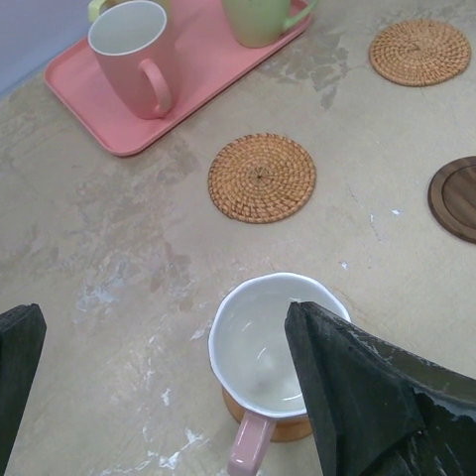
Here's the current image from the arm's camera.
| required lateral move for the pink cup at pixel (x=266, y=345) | right |
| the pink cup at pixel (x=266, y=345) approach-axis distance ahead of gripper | 60 mm |
